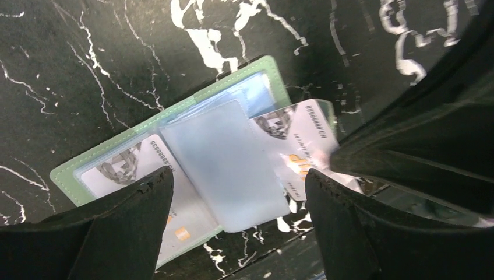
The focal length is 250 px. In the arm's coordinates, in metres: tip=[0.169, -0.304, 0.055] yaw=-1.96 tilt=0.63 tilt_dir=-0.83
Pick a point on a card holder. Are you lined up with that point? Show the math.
Card holder: at (213, 143)
Where the gripper would land if it went straight down: (229, 159)
Gap right in the image: about -0.011 m
Gap up in the image: about 0.013 m
Image right, in the arm's axes = (cos(yaw), sin(yaw)) = (cos(-1.96), sin(-1.96)) = (-0.379, -0.925)
Image up, in the arm's axes = (-sin(yaw), cos(yaw)) = (0.925, -0.379)
Move = gap right * image right + gap up * image up = -0.011 * (-0.379, -0.925) + 0.013 * (0.925, -0.379) = (0.016, 0.005) m
Target = tip + move = (0.169, -0.304) + (0.016, 0.005) = (0.185, -0.299) m
Distance to move = sqrt(0.016^2 + 0.005^2) = 0.017 m
Lined up (within 0.02 m)? 0.017 < 0.02, so yes
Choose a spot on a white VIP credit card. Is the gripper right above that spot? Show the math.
White VIP credit card: at (292, 128)
Where the gripper would land if it went straight down: (229, 159)
Gap right in the image: about 0.036 m
Gap up in the image: about 0.022 m
Image right, in the arm's axes = (cos(yaw), sin(yaw)) = (cos(-1.96), sin(-1.96)) = (-0.379, -0.925)
Image up, in the arm's axes = (-sin(yaw), cos(yaw)) = (0.925, -0.379)
Move = gap right * image right + gap up * image up = 0.036 * (-0.379, -0.925) + 0.022 * (0.925, -0.379) = (0.007, -0.042) m
Target = tip + move = (0.169, -0.304) + (0.007, -0.042) = (0.176, -0.346) m
Distance to move = sqrt(0.007^2 + (-0.042)^2) = 0.043 m
Lined up (within 0.02 m)? 0.043 >= 0.02, so no
